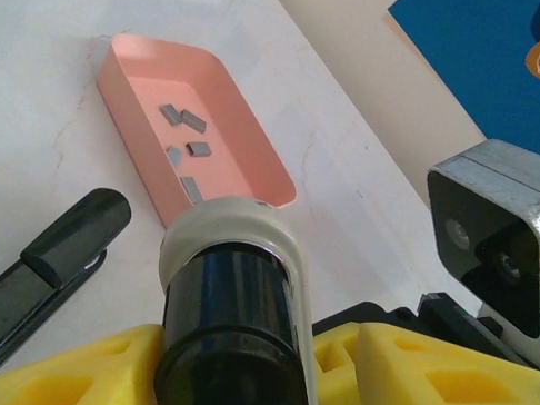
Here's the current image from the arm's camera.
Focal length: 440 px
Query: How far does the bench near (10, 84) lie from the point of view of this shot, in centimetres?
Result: Approximately 30.3 centimetres.
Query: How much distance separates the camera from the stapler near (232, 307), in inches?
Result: It's roughly 3.1 inches from the lens.
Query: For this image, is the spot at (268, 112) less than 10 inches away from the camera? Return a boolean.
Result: false
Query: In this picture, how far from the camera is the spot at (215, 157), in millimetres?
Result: About 413 millimetres from the camera.
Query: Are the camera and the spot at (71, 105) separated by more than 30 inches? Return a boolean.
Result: false
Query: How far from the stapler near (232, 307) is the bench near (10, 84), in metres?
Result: The distance is about 0.306 metres.
